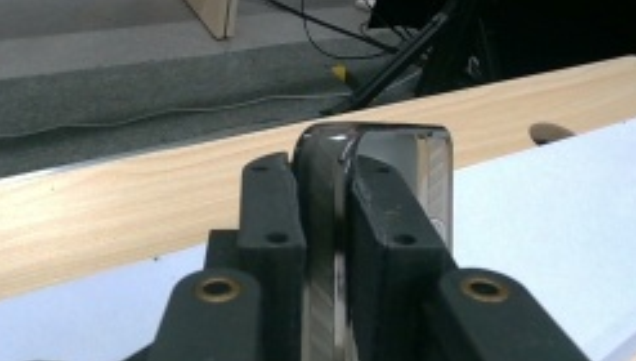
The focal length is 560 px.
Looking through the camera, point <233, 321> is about 7 centimeters away.
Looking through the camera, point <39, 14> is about 165 centimeters away.
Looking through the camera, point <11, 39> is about 152 centimeters away.
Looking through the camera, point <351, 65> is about 177 centimeters away.
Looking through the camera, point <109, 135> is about 134 centimeters away.
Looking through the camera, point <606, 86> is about 57 centimeters away.
